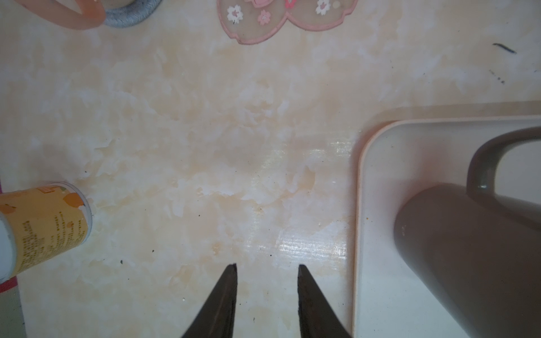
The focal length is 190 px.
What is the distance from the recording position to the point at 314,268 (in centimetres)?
18.0

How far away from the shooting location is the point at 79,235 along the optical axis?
0.21 m

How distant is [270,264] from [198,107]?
6.27 inches

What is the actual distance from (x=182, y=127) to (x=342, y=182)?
0.522 feet

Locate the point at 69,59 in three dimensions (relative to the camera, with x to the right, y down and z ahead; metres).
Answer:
(-0.207, -0.104, 0.197)

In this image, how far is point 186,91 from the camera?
0.595 ft

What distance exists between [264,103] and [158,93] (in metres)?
0.11

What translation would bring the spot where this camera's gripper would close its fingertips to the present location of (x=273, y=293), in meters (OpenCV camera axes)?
(0.006, 0.070, 0.094)

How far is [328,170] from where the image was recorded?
16.8 centimetres

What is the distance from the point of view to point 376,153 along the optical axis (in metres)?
0.16

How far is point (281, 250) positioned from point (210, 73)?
171mm

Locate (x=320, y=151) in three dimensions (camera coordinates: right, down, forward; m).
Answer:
(0.048, -0.012, 0.168)

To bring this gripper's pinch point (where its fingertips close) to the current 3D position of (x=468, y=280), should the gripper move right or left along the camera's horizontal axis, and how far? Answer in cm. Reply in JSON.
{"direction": "right", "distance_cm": 9.9}

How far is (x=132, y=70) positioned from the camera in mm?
187

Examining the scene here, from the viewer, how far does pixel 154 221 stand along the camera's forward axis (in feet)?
0.66

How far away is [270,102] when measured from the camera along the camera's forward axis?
17.0 cm

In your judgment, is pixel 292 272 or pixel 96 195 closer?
pixel 292 272

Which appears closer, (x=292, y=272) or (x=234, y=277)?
(x=234, y=277)

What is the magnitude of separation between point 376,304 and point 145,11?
0.33m

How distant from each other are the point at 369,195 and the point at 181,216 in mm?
182

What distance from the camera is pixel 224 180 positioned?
0.18 m

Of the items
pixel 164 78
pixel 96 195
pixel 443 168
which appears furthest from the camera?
pixel 96 195

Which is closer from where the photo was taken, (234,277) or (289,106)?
(234,277)

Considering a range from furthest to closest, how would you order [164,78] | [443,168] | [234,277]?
[164,78] > [443,168] > [234,277]

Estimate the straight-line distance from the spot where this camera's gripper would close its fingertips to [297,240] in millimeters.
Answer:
91

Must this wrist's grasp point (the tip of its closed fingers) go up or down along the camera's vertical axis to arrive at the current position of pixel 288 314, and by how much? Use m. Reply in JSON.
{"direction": "down", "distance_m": 0.089}

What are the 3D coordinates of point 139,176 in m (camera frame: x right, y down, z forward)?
(-0.135, 0.010, 0.199)
